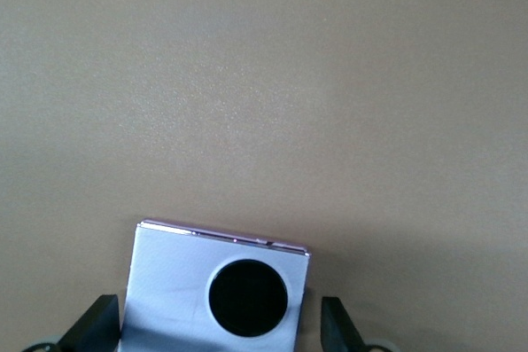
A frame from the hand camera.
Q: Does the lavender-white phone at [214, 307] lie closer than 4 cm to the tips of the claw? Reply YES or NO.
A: YES
